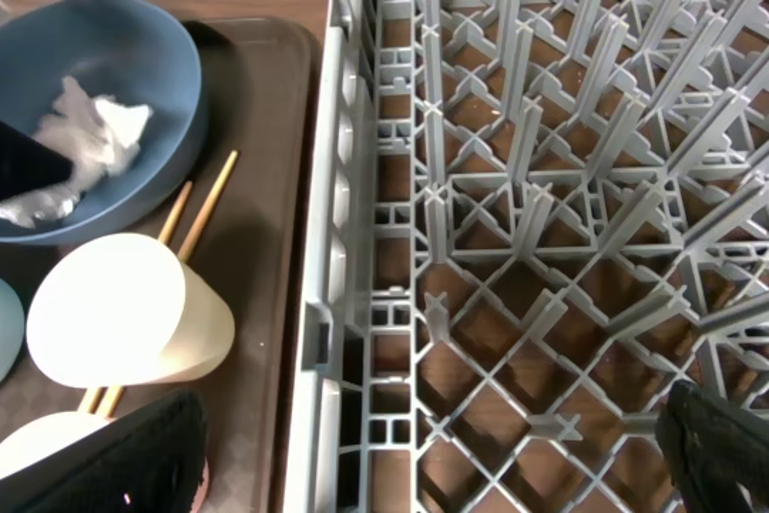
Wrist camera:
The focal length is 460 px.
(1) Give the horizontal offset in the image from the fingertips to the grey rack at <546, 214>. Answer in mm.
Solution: Estimate: 61 millimeters right.
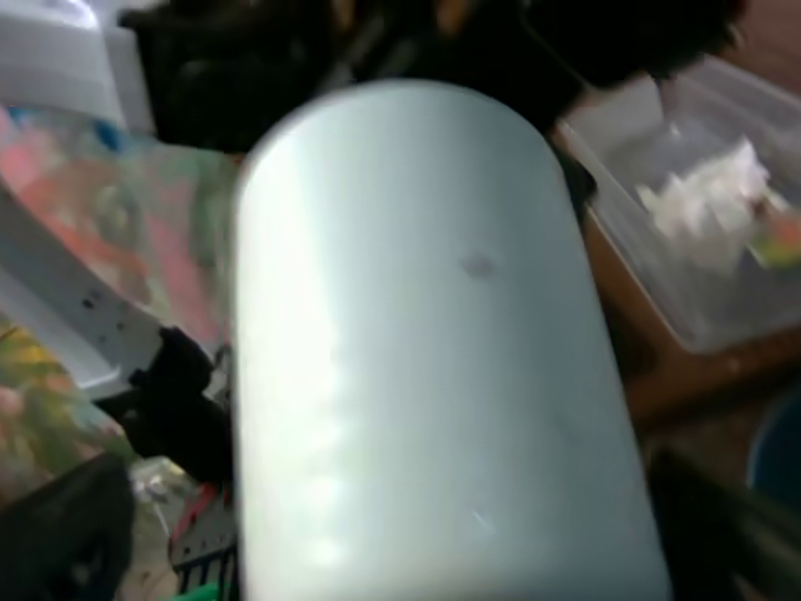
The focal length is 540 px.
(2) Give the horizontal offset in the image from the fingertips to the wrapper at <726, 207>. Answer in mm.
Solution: Estimate: 264 millimeters right.
